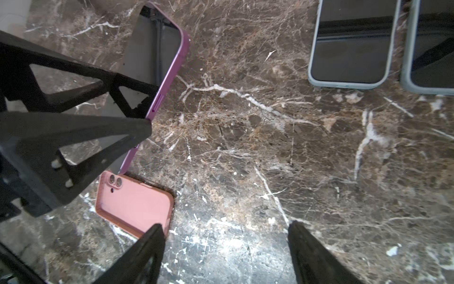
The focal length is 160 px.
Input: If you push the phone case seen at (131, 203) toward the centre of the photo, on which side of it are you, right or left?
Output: Left.
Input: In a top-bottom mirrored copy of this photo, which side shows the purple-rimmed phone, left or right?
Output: Left.
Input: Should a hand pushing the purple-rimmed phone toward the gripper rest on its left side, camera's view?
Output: Yes.
